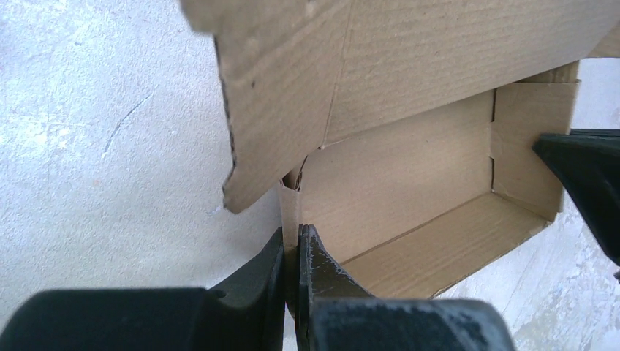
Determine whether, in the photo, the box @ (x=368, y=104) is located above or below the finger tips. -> above
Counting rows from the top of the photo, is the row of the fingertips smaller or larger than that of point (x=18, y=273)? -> smaller
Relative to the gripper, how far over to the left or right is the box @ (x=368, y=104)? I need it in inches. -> right by 1.1 in
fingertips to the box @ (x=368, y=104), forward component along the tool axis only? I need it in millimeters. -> 12 mm
